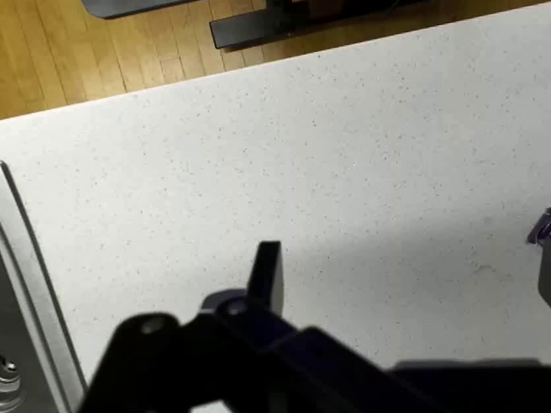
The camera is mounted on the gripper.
Measured from the camera, the surface at 68,258 is 0.607 m away.
Measured from the camera, the surface at 159,145 is 0.569 m away.
Measured from the camera, the surface at 501,238 is 0.560 m away.
Measured from the camera, the surface at 70,335 is 0.629 m away.
Measured from the camera, the surface at 490,257 is 0.565 m away.
Measured from the camera, the surface at 188,21 is 1.361 m away.
By my estimate, the surface at 293,267 is 0.588 m from the camera.
As the crow flies, the surface at 490,257 to the surface at 159,145 is 0.417 m.
